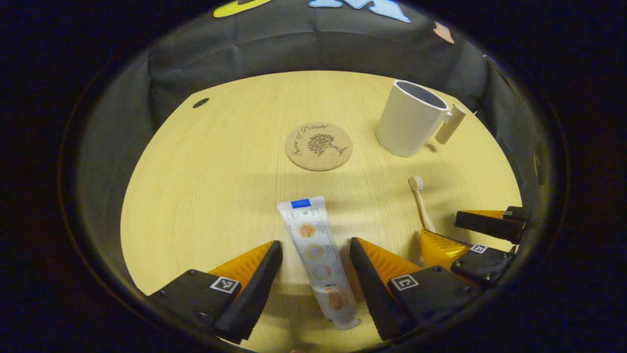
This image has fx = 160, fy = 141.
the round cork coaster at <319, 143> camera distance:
22 centimetres
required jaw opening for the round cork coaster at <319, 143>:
10 centimetres
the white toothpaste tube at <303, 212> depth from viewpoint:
16 centimetres
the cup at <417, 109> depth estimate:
14 centimetres
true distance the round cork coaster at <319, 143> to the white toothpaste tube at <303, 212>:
11 centimetres
